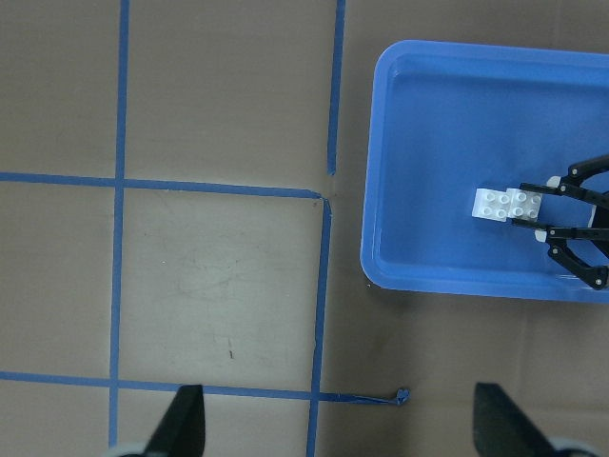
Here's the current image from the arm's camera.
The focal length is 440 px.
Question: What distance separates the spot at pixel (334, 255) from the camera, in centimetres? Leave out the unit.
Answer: 51

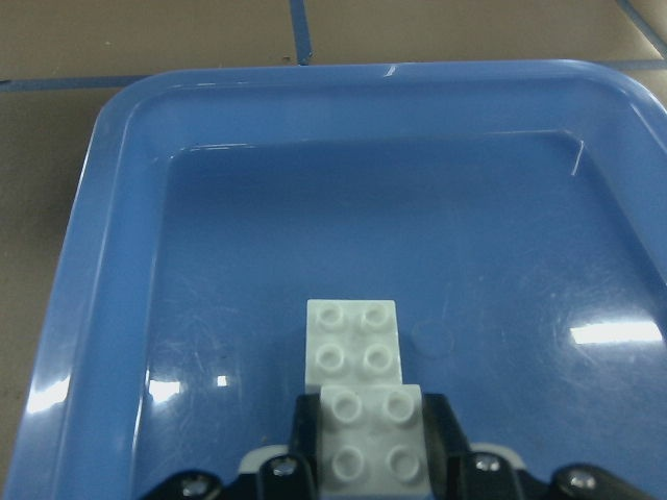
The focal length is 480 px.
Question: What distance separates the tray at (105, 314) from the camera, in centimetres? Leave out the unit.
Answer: 17

